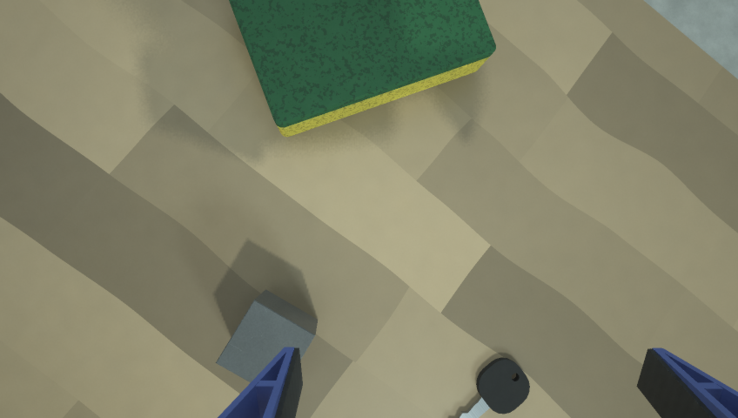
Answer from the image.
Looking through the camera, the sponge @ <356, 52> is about 174 mm away.
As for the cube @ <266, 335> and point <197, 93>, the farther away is point <197, 93>.
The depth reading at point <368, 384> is 191 mm.
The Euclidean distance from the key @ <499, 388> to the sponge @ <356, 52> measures 172 mm.
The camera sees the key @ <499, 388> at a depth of 194 mm.
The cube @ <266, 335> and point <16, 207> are 132 mm apart.
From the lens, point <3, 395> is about 176 mm away.
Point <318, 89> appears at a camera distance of 172 mm.
